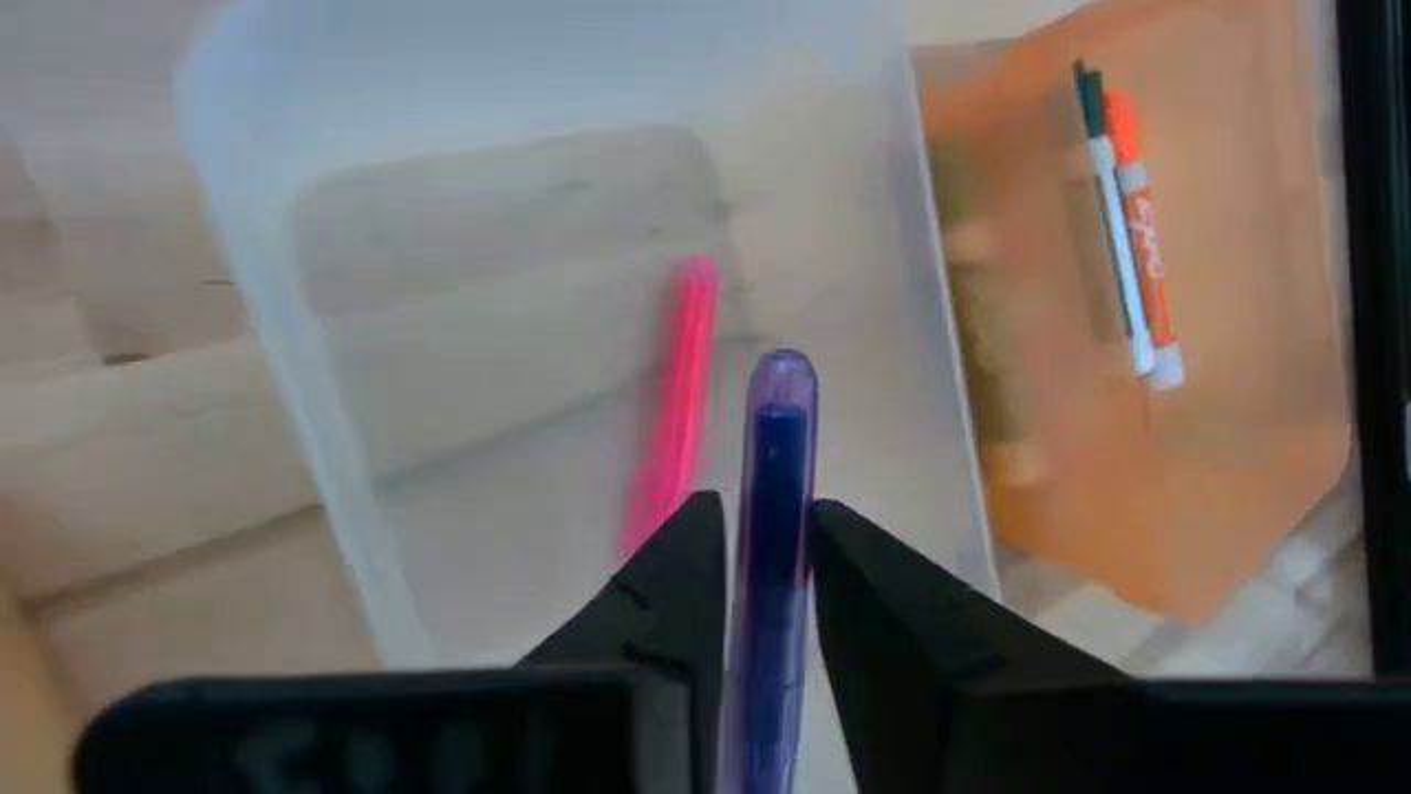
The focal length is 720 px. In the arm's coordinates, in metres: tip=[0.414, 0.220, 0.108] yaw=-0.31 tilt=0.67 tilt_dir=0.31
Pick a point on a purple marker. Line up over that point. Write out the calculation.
Purple marker: pixel (770, 497)
Where the gripper would land: (565, 485)
Offset right in the image: about -0.007 m (measured in the arm's xy plane; from this camera angle, the point appears right of the landing spot)
Offset up in the image: about 0.005 m
Image right, in the arm's axes = (cos(yaw), sin(yaw)) = (cos(-0.31), sin(-0.31)) = (0.952, -0.305)
Image up, in the arm's axes = (-sin(yaw), cos(yaw)) = (0.305, 0.952)
Move = offset right * image right + offset up * image up = -0.007 * (0.952, -0.305) + 0.005 * (0.305, 0.952) = (-0.005, 0.007) m
Goal = tip + move = (0.414, 0.220) + (-0.005, 0.007) = (0.409, 0.227) m
Distance to move = sqrt((-0.005)^2 + 0.007^2) = 0.009 m
Lined up to begin with (within 0.02 m)? 0.009 < 0.02, so yes
